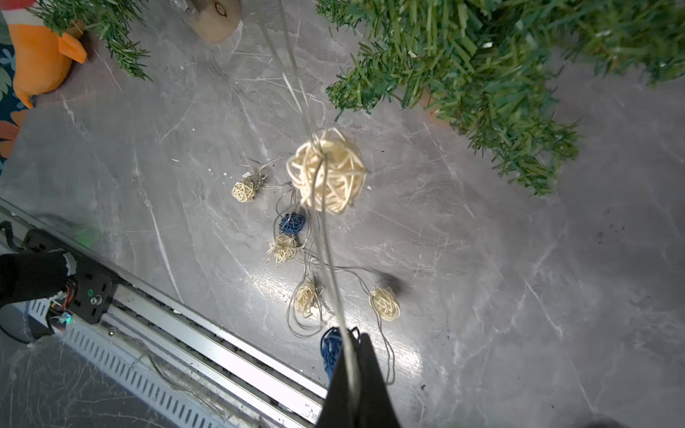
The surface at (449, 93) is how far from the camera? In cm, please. 14.8
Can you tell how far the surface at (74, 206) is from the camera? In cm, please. 43.5
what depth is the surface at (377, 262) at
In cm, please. 30.8
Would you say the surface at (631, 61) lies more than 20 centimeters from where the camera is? No
